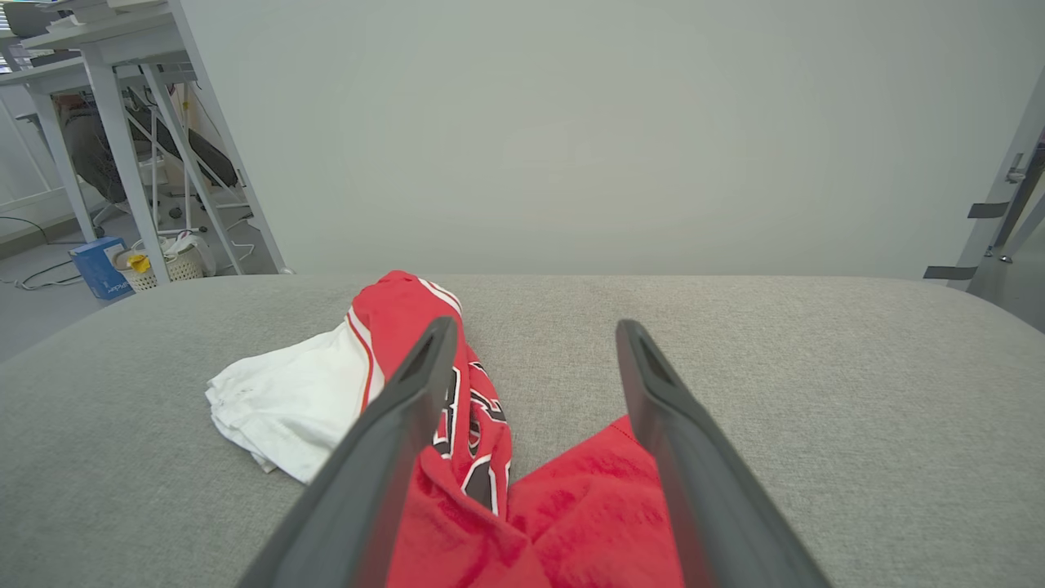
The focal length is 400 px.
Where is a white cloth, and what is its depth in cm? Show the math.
Pixel: (284, 397)
Endpoints: (245, 448), (348, 326)
Size in pixels = √((348 - 245)² + (448 - 326)²) = 160 px
Actual size ≈ 11.6 cm
Depth = focal length · actual size / size in pixels = 400 · 11.6 / 160 = 29.0 cm
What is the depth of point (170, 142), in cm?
189.9
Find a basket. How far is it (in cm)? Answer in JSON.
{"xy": [183, 262], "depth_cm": 125.0}
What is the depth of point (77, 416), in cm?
29.1
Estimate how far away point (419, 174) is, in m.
0.628
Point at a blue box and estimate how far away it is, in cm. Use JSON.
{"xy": [92, 256], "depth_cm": 125.7}
